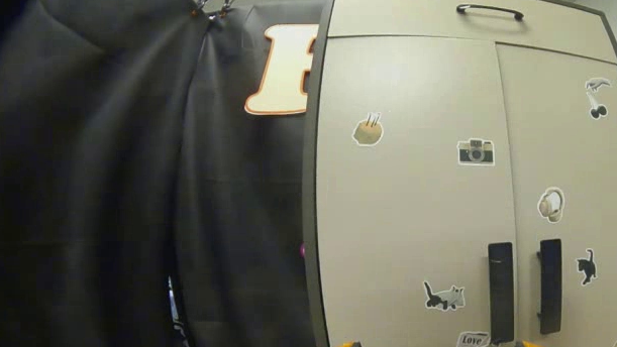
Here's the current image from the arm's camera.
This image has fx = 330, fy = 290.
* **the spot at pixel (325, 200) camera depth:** 0.37m
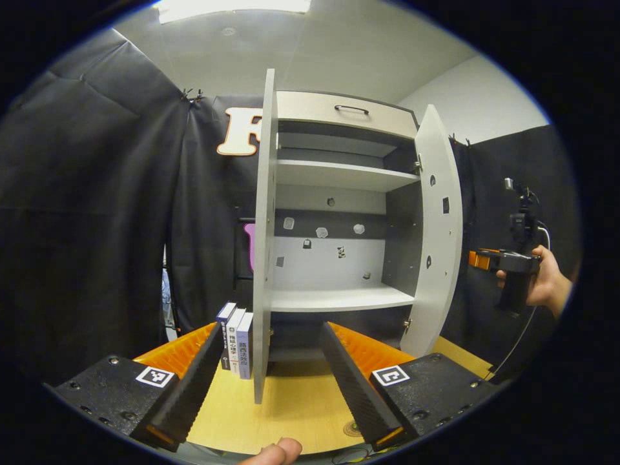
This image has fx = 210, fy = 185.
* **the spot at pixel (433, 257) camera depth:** 0.52m
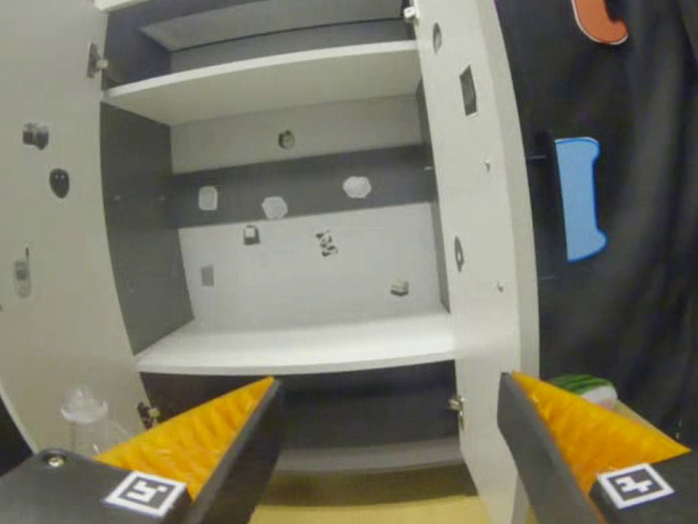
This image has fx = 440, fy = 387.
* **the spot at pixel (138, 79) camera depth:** 0.61m
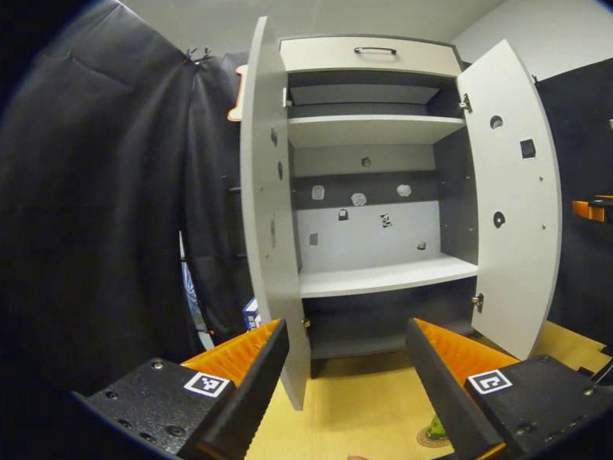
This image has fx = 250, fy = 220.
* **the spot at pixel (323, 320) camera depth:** 0.74m
